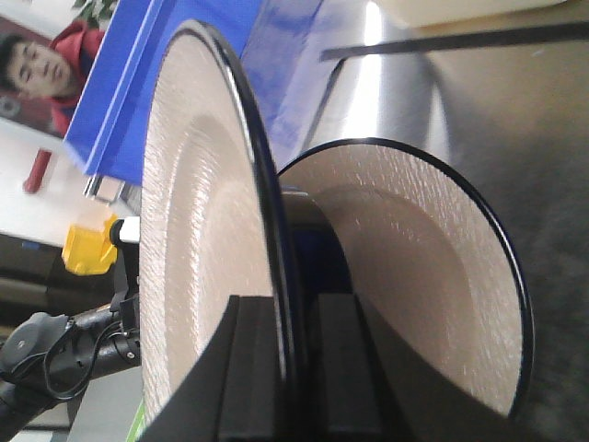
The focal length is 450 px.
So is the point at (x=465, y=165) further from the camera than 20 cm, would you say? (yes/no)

yes

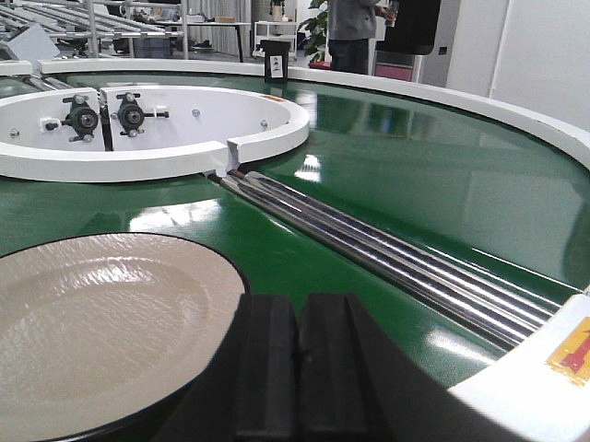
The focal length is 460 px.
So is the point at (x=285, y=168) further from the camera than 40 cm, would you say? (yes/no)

yes

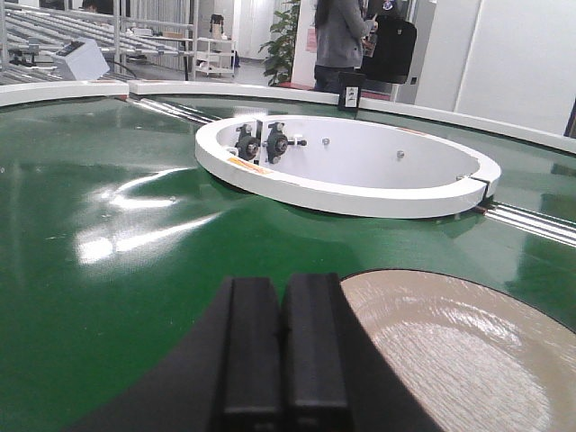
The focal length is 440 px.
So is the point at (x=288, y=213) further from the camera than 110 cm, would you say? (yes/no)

no

